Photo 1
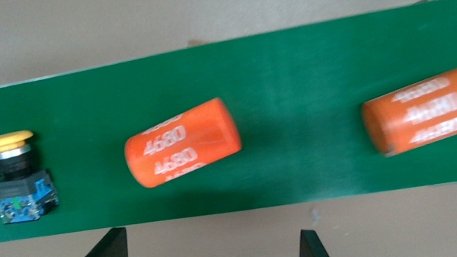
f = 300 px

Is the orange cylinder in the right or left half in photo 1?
right

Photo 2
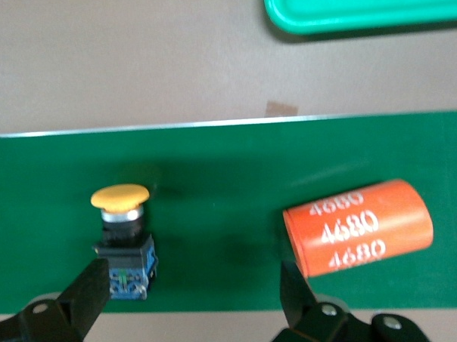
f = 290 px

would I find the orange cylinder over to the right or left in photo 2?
right

